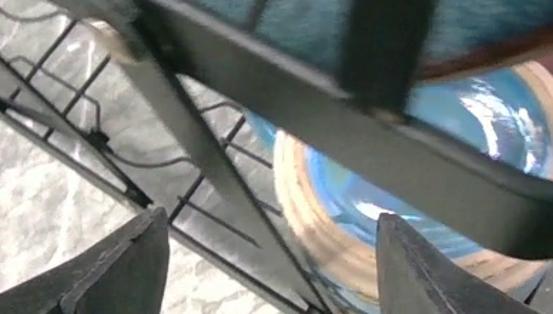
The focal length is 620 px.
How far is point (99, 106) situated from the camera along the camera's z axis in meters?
0.361

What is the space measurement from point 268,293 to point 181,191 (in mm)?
73

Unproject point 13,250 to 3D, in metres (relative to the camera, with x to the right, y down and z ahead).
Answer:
(-0.140, 0.050, 0.333)

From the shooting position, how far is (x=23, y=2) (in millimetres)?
408

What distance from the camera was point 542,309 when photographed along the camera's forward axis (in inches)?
10.67

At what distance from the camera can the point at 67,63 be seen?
0.379 metres

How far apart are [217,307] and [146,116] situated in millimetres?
118

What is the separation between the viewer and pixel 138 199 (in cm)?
32.8

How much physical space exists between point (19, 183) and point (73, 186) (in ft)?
0.110

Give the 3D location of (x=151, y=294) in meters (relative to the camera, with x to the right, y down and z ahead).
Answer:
(-0.027, 0.030, 0.135)

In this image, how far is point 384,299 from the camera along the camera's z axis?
0.435 feet

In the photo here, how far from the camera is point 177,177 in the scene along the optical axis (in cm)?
33.1

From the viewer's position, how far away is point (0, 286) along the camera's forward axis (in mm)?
326

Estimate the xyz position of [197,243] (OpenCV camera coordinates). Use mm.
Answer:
(-40, 43, 312)

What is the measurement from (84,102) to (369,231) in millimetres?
251

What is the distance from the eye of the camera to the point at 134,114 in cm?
35.4

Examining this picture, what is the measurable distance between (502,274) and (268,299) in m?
0.156
